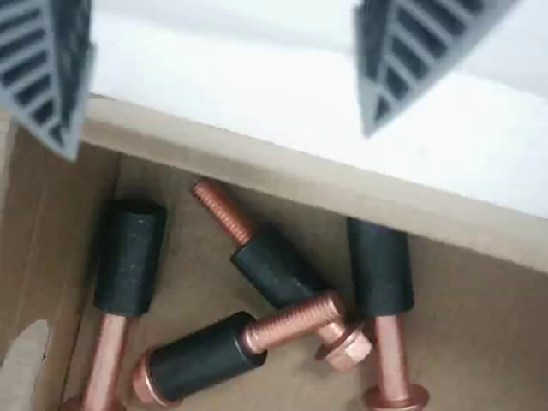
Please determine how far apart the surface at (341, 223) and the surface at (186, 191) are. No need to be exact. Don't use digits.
Ten centimetres.

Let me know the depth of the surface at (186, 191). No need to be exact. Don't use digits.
Twenty-five centimetres.

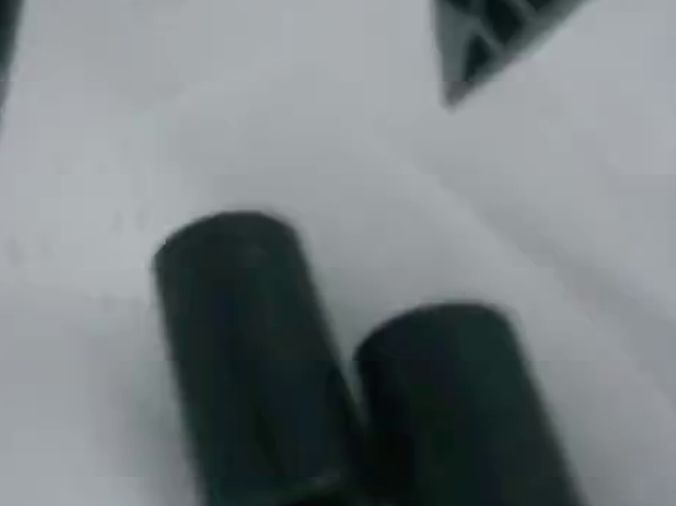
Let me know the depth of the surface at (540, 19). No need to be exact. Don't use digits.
Eight centimetres.

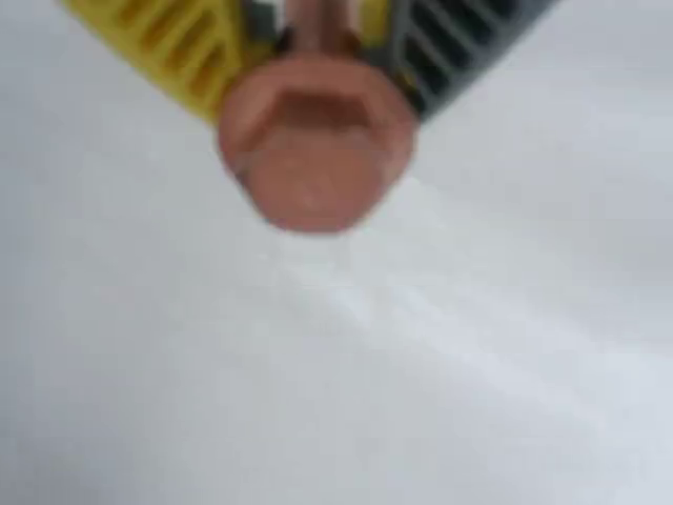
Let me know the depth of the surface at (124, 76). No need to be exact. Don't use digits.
Eighteen centimetres.

